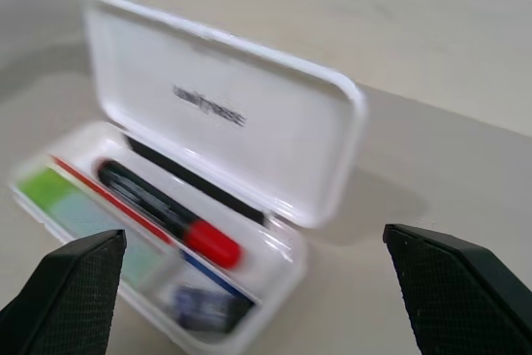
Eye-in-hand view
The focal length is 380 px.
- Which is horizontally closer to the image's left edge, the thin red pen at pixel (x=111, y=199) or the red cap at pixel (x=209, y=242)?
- The thin red pen
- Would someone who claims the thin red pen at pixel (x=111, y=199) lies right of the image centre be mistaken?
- Yes
